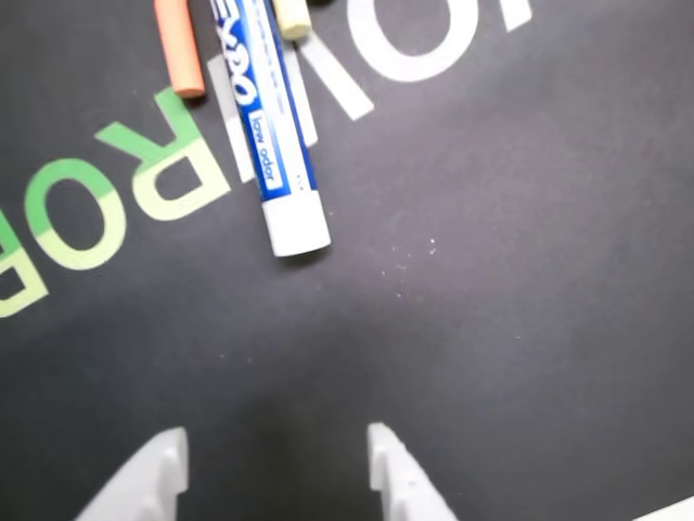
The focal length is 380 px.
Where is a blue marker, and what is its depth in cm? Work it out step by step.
Location: (246, 27)
Edges: (244, 129), (296, 116)
Size in pixels = sqrt((296 - 244)^2 + (129 - 116)^2) = 54 px
True size ≈ 1.5 cm
Depth = focal length * true size / size in pixels = 380 * 1.5 / 54 = 10.6 cm
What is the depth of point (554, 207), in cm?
12.2
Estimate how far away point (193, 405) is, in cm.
14.7
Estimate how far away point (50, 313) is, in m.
0.144
